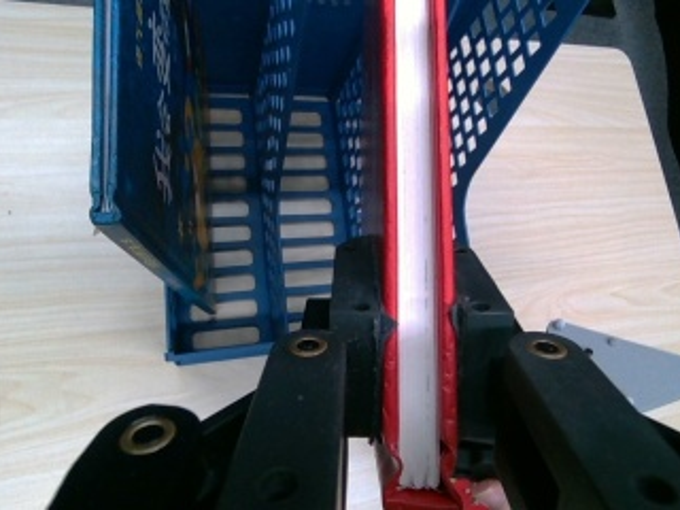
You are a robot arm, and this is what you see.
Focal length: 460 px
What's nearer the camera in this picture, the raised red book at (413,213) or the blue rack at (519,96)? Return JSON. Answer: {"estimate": "raised red book"}
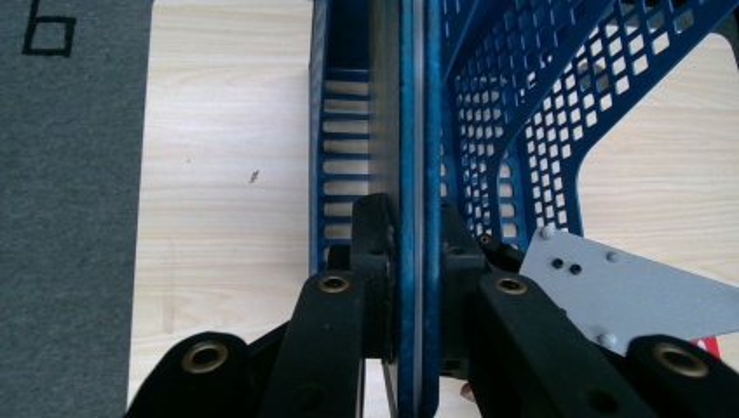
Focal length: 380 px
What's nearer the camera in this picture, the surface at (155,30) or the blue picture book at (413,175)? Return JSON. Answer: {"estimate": "blue picture book at (413,175)"}
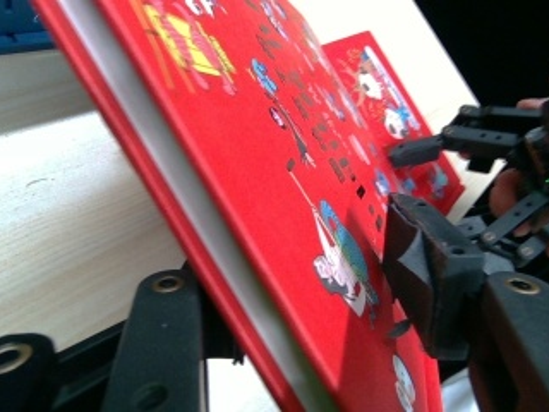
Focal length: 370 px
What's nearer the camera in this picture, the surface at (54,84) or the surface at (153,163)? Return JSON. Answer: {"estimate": "surface at (153,163)"}
